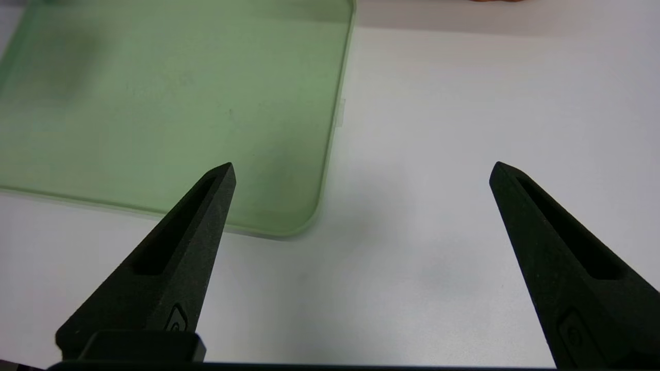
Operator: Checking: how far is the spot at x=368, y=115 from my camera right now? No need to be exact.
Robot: Around 32 centimeters
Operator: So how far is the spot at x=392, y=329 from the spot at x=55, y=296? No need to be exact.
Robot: Around 30 centimeters
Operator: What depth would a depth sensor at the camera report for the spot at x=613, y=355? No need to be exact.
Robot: Around 6 centimeters
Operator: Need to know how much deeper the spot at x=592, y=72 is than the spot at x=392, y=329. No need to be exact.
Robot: Around 4 centimeters
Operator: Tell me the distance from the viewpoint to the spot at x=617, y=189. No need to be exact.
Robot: Around 28 centimeters
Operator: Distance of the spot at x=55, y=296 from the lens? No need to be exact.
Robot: Around 30 centimeters
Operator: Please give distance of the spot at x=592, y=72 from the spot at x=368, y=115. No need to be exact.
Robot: Around 21 centimeters
